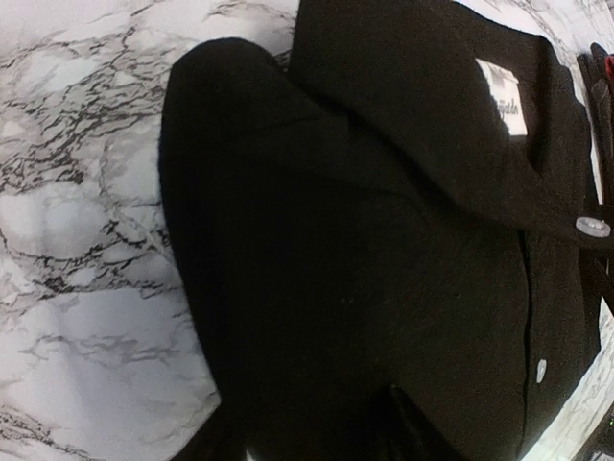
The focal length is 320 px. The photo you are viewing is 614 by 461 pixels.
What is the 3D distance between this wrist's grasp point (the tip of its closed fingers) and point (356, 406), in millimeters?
17

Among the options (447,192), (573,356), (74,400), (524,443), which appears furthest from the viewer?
(573,356)

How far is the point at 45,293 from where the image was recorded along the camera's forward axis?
0.075 meters

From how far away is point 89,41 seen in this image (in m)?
0.075

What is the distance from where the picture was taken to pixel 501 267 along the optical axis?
0.453 feet

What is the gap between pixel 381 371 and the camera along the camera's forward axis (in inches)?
4.17

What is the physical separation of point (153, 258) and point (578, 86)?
33.4cm

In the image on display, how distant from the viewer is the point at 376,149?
103 millimetres

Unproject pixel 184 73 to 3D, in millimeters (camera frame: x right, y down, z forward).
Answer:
(-39, -49, 84)

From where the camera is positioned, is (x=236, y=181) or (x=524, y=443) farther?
(x=524, y=443)

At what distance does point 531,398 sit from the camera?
160 mm

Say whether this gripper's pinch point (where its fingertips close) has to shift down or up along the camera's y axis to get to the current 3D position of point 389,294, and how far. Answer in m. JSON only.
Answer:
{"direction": "up", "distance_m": 0.033}

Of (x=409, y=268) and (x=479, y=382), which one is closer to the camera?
(x=409, y=268)

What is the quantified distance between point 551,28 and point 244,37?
267mm

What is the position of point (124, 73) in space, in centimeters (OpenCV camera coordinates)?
(-6.0, -5.1, 8.1)

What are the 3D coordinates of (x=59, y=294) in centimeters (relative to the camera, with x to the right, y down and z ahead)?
(-7.8, 1.8, 7.7)

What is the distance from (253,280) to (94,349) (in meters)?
0.057

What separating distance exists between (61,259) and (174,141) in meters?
0.050

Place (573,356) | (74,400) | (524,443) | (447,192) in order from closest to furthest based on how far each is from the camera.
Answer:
(74,400) → (447,192) → (524,443) → (573,356)

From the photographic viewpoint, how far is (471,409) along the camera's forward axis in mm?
131

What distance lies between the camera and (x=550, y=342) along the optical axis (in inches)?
6.63

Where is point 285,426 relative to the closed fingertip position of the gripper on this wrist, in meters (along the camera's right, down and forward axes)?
(-0.010, 0.009, 0.001)

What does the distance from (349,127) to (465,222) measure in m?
0.064

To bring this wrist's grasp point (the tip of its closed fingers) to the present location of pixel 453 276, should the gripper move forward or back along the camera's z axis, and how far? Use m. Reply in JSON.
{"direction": "forward", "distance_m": 0.030}

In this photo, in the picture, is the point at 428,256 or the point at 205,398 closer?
the point at 205,398

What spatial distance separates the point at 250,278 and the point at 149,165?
46mm

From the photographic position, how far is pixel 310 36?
0.293 feet
